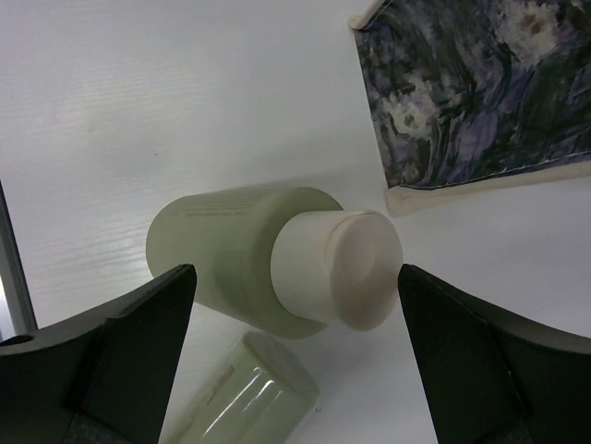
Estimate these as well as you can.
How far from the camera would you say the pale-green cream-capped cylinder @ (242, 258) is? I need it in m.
about 0.147 m
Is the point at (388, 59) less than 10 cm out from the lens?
no
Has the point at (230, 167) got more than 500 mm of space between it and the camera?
no
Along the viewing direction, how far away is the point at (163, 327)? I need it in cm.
about 11.8 cm
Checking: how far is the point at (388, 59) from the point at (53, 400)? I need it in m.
about 0.272 m
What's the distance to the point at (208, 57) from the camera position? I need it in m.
about 0.266 m
